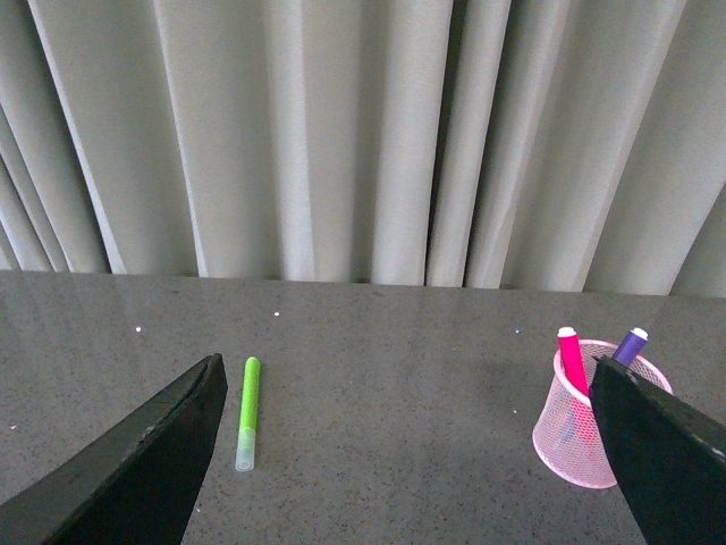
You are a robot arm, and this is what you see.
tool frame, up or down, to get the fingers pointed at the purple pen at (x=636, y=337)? Down
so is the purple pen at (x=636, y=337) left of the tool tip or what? No
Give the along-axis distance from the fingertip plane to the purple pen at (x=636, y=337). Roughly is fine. 184 mm
